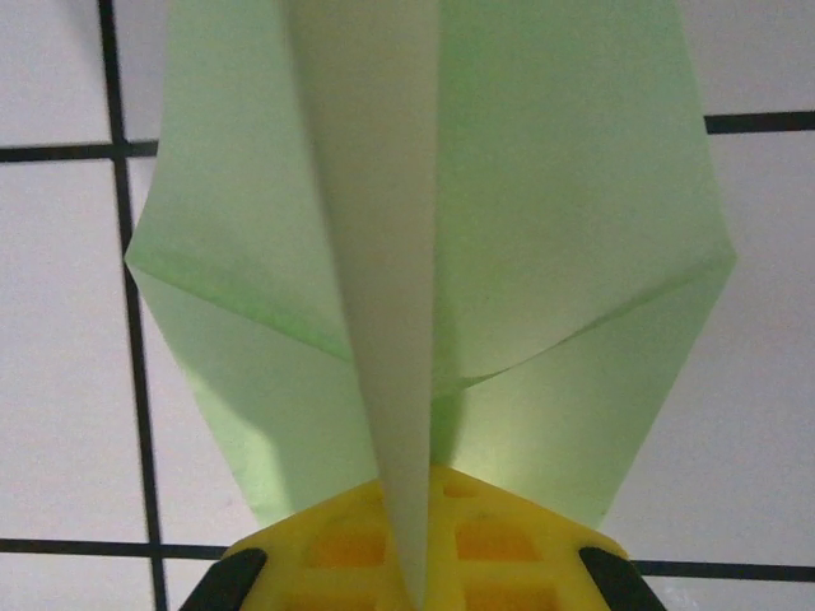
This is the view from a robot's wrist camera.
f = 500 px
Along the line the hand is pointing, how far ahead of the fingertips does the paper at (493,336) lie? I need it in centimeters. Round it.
3
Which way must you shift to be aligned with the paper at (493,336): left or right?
right
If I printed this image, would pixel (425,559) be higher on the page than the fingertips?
no
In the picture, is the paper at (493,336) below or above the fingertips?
above
